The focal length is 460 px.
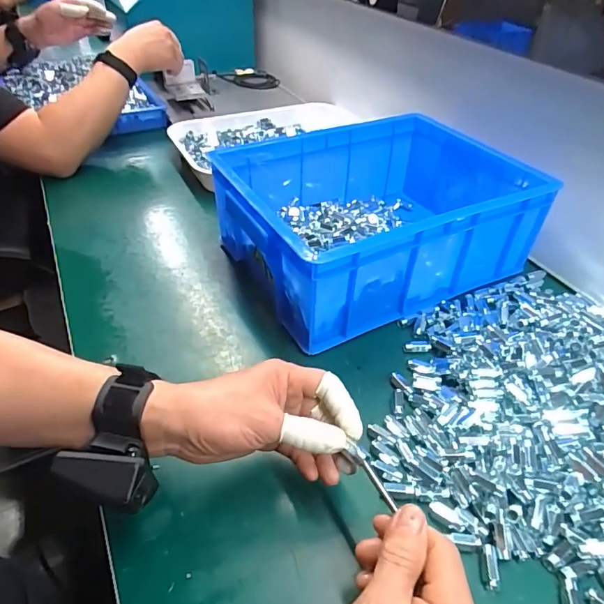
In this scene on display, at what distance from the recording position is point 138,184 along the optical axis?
2.555 feet

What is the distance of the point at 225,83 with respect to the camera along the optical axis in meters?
1.047

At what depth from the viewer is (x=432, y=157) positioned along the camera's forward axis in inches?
26.99

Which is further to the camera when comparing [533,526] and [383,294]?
[383,294]

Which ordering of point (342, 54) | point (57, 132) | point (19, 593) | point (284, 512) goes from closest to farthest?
point (284, 512) < point (19, 593) < point (57, 132) < point (342, 54)

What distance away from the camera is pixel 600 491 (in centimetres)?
35.3

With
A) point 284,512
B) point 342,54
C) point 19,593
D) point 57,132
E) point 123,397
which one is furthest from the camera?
point 342,54

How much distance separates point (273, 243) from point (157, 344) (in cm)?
16.5

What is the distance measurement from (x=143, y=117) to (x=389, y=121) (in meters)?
0.510

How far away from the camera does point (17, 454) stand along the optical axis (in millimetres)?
1149

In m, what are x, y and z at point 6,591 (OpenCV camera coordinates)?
(-0.285, 0.279, 0.445)

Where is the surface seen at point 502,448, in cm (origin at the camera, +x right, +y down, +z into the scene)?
(16.4, 12.0, 37.7)

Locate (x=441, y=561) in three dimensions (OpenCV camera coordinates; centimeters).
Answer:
(8.0, 14.8, 26.2)

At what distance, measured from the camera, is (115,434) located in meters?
0.323

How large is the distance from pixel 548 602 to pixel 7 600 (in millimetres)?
475

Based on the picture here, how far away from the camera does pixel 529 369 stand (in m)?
0.430

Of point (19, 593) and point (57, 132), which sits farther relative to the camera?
point (57, 132)

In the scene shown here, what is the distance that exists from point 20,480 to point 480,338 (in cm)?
119.6

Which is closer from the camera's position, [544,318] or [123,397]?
[123,397]

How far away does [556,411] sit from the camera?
15.74 inches

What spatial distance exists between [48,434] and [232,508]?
149 millimetres

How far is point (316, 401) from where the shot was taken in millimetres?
363

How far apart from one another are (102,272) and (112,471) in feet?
1.118
